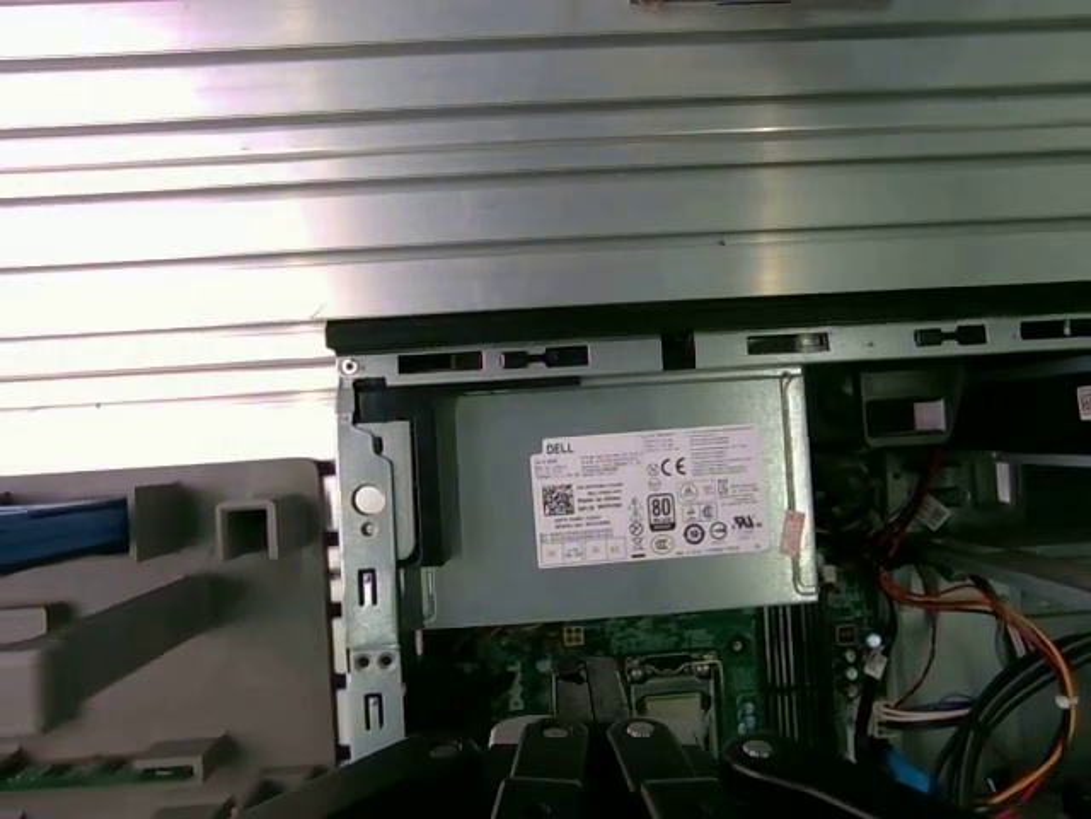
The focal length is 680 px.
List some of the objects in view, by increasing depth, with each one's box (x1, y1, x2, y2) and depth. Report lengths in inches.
blue plastic part: [0, 498, 128, 570]; 10.6 in
black cable: [934, 635, 1091, 807]; 12.0 in
blue plastic part: [886, 751, 932, 793]; 13.0 in
black cable: [994, 619, 1019, 667]; 13.3 in
green motherboard: [0, 759, 194, 792]; 13.5 in
black cable: [852, 577, 898, 764]; 13.6 in
green motherboard: [409, 609, 765, 744]; 14.1 in

